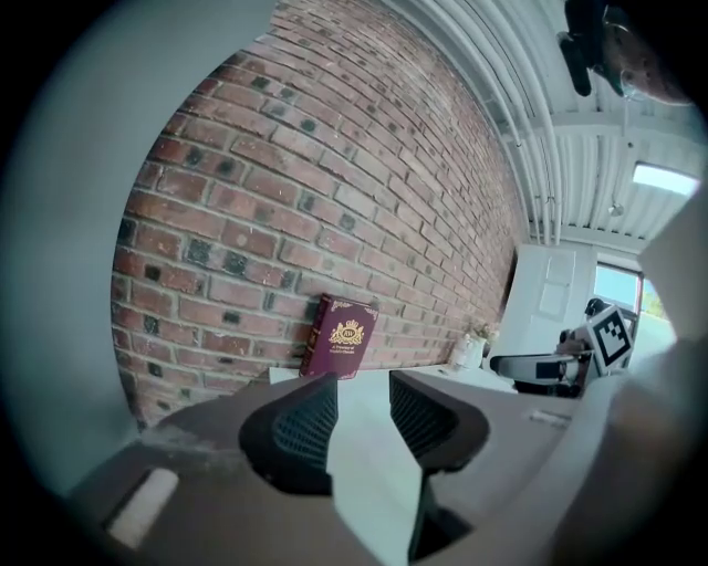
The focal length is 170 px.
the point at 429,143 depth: 47 centimeters
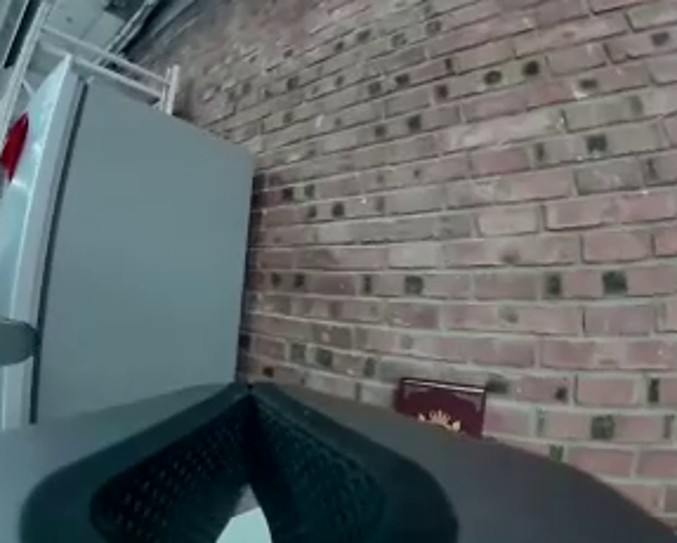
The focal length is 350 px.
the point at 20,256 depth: 44 centimeters
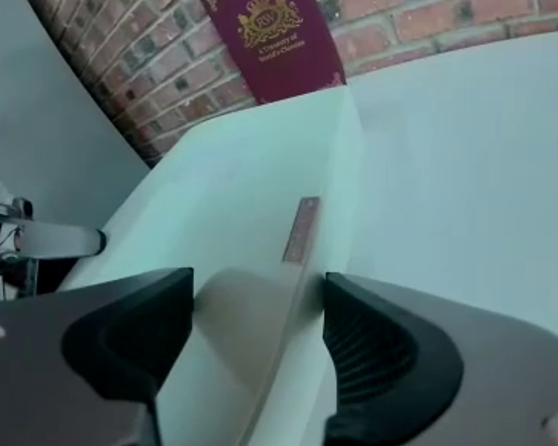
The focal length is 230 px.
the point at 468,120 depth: 19 centimeters
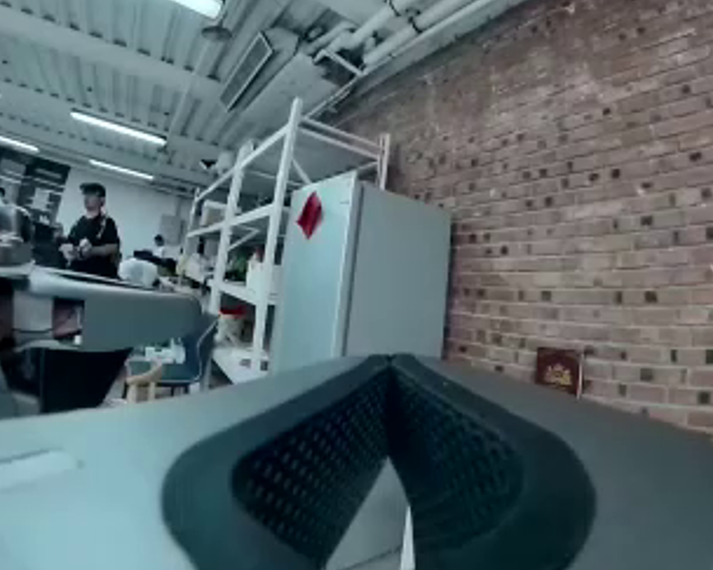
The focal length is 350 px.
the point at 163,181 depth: 502 centimeters
